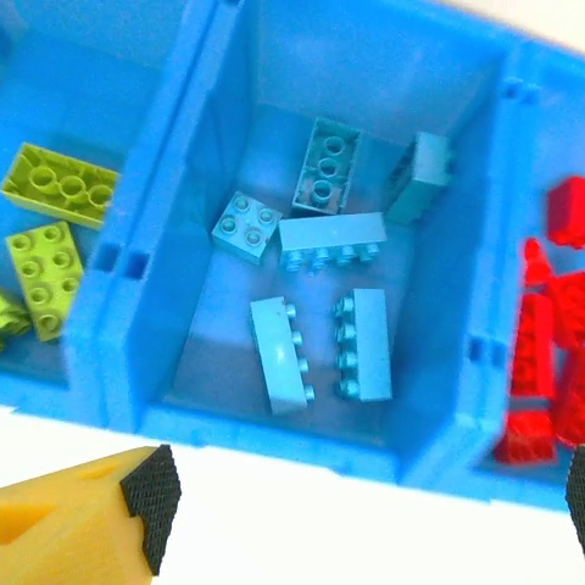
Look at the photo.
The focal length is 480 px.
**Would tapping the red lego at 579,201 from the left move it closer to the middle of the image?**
No

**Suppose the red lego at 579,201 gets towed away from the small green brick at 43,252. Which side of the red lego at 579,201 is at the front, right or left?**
Right

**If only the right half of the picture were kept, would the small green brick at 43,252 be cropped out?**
Yes

